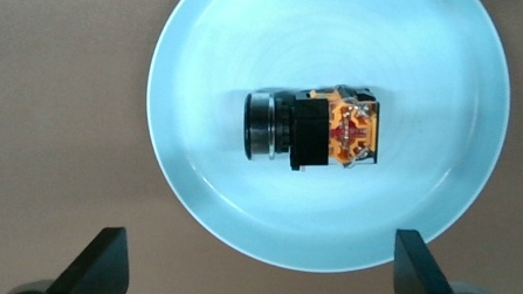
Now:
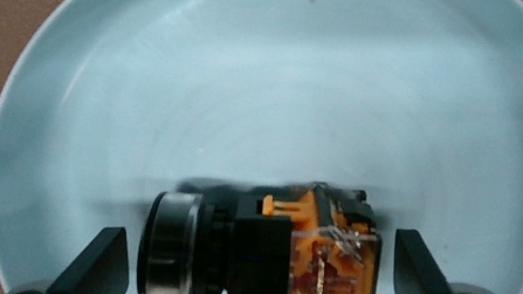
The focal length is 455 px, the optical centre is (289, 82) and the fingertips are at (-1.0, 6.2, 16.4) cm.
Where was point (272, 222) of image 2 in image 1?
[316, 100]
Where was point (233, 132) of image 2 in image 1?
[288, 57]
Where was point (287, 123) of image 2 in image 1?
[319, 49]
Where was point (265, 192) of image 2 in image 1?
[309, 90]
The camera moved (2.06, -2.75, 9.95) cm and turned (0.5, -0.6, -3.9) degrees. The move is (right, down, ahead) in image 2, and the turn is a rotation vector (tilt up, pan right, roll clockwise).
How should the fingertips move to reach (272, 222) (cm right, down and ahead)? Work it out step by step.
Match in image 1: (316, 100)
Lens distortion: small
Corrected for the turn = (316, 100) rotated by (-0.5, 0.6, 3.9) degrees = (319, 106)
Shift in y = 106 − 222 = -116 px
Pixels from centre = 106 − 82 = 24 px
Depth = (focal length × move down − pixels from centre × move ahead) ÷ shift = (455 × (-2.75) − 24 × 9.95) ÷ (-116) = (-1251.25 − 238.8) ÷ (-116) = -1490.05 ÷ (-116) = 12.8 cm
Right of the camera = (x − centre x) × depth ÷ focal length = (272 − 289) × 12.8 ÷ 455 = -0.5 cm
Down from the camera = (y − centre y) × depth ÷ focal length = (222 − 82) × 12.8 ÷ 455 = 3.9 cm
Offset = (right, down, depth) − fingertips = (-0.5, 3.9, 12.8) − (-1.0, 6.2, 16.4) = (0.5, -2.3, -3.6) cm
Is that point where the fingertips would close? no
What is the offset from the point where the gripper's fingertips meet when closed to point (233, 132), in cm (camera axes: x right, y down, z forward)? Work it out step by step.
Match in image 1: (288, 57)
Lens distortion: small
Corrected for the turn = (288, 57) rotated by (-0.5, 0.6, 3.9) degrees = (294, 61)
Shift in y = 61 − 132 = -71 px
Pixels from centre = 61 − 82 = -21 px
Depth = (focal length × move down − pixels from centre × move ahead) ÷ shift = (455 × (-2.75) − (-21) × 9.95) ÷ (-71) = (-1251.25 − (-208.95)) ÷ (-71) = -1042.3 ÷ (-71) = 14.7 cm
Right of the camera = (x − centre x) × depth ÷ focal length = (233 − 289) × 14.7 ÷ 455 = -1.8 cm
Down from the camera = (y − centre y) × depth ÷ focal length = (132 − 82) × 14.7 ÷ 455 = 1.6 cm
Offset = (right, down, depth) − fingertips = (-1.8, 1.6, 14.7) − (-1.0, 6.2, 16.4) = (-0.8, -4.6, -1.7) cm
Is that point where the fingertips would close? no
